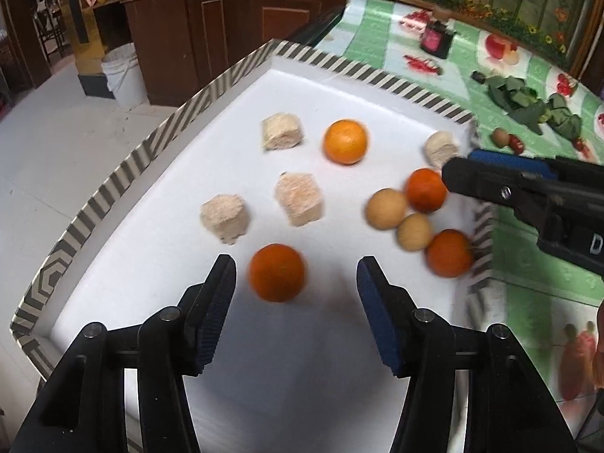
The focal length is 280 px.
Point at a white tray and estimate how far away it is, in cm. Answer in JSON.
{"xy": [174, 154], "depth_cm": 18.8}
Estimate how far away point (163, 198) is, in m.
0.172
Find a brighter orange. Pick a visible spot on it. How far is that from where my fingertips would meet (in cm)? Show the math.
Where the fingertips would meet: at (295, 268), depth ≈ 13.1 cm
Brighter orange: at (346, 141), depth ≈ 18.9 cm
Forward = object depth - fingertip depth = 18.9 - 13.1 = 5.8 cm
Right of the fingertips ≈ 3.6 cm
Down from the fingertips ≈ -7.4 cm
Distance = √(forward² + right² + down²) = √(5.8² + 3.6² + (-7.4)²) = 10.1 cm
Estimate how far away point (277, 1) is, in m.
1.039
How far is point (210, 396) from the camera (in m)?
0.108
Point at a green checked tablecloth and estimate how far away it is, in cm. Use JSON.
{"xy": [521, 262], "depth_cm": 16.8}
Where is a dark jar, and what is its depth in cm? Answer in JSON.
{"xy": [437, 39], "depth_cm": 37.6}
